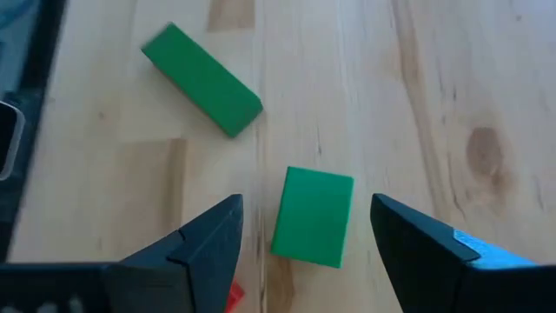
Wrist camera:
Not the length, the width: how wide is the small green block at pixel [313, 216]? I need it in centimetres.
3.0 cm or so.

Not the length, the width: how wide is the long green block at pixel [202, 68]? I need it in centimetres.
2.5 cm or so.

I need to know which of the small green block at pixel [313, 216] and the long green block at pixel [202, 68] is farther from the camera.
Looks like the long green block.

